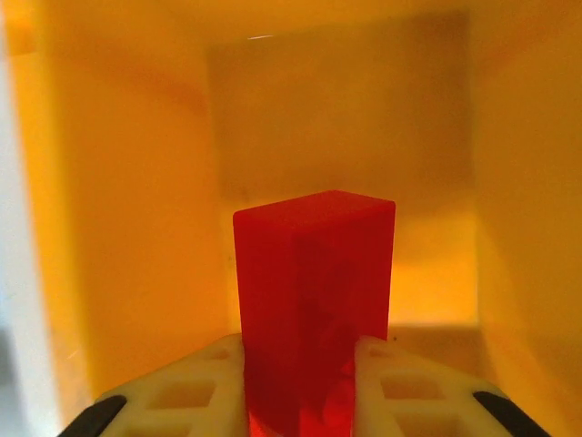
nearer the camera? the upright red lego at (313, 291) or the orange-yellow container at (135, 181)

The upright red lego.

In three-dimensional space, how far apart are the upright red lego at (313, 291) and the orange-yellow container at (135, 181)?

5.8 cm.

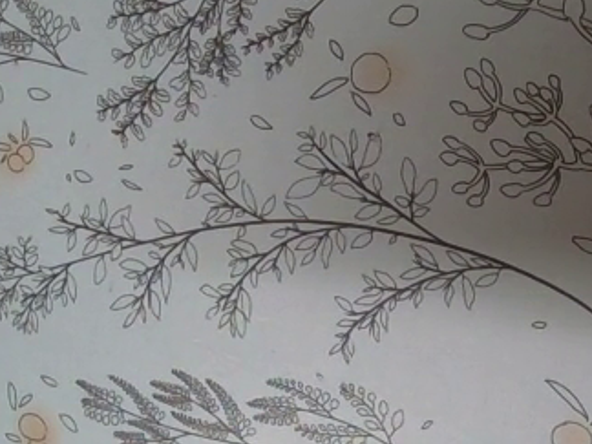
In three-dimensional space, how far apart are the spot at pixel (189, 402) and the spot at pixel (75, 50)?

9.1 cm.

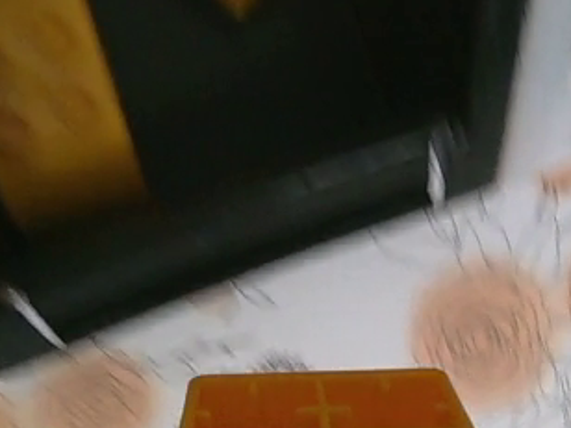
In three-dimensional space, how far apart are the black bin at (267, 252) and the spot at pixel (369, 89)?

6.1 cm.

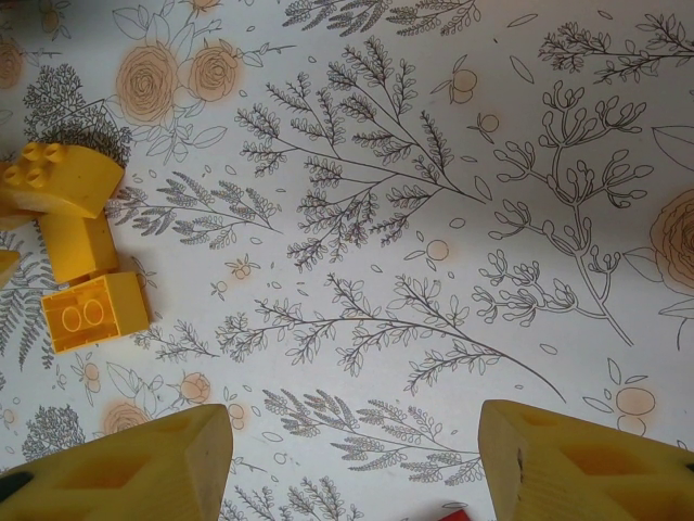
In three-dimensional space, how far apart are the spot at pixel (282, 42) and the yellow bricks at (95, 314)?

16.3 cm.

